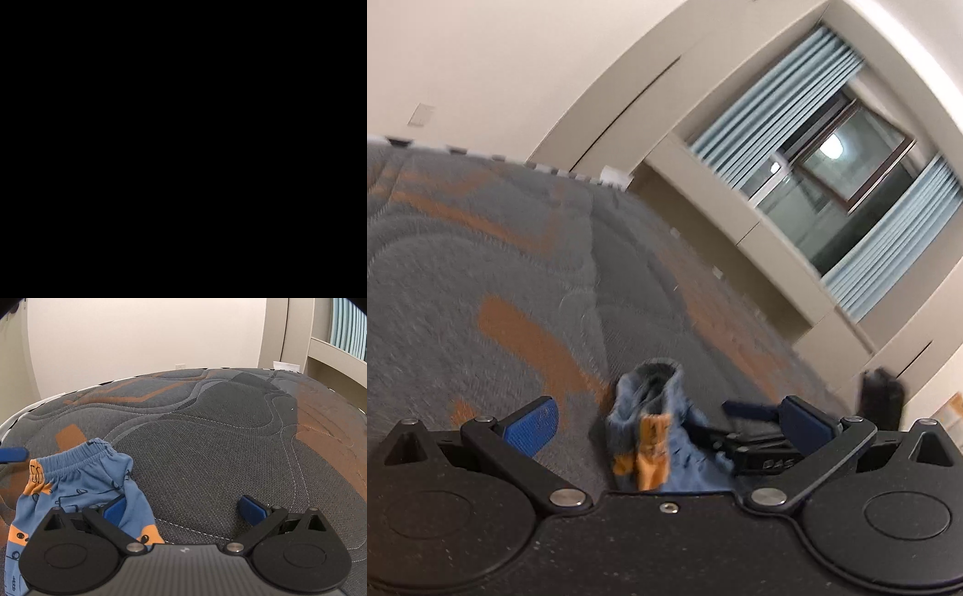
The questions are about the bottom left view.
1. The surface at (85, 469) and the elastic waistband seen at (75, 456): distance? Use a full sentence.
The distance of the surface at (85, 469) from the elastic waistband seen at (75, 456) is about 20 mm.
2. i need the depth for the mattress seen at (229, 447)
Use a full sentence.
The range from the camera to the mattress seen at (229, 447) is 206 mm.
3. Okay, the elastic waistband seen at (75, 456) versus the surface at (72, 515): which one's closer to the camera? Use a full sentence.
Weighing the elastic waistband seen at (75, 456) against the surface at (72, 515) for camera distance, the nearer is the surface at (72, 515).
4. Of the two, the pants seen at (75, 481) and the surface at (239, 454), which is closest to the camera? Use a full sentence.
The nearer to the camera, of the pants seen at (75, 481) and the surface at (239, 454), is the pants seen at (75, 481).
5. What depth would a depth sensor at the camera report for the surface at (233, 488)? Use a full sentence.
The camera sees the surface at (233, 488) at a depth of 162 mm.
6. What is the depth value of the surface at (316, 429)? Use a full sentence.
The surface at (316, 429) lies at roughly 268 mm from the camera.
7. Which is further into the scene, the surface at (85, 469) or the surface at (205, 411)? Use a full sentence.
Between the surface at (85, 469) and the surface at (205, 411), the object deeper in the scene is the surface at (205, 411).
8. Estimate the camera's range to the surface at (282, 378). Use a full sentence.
In camera coordinates, the surface at (282, 378) has a depth of 531 mm.
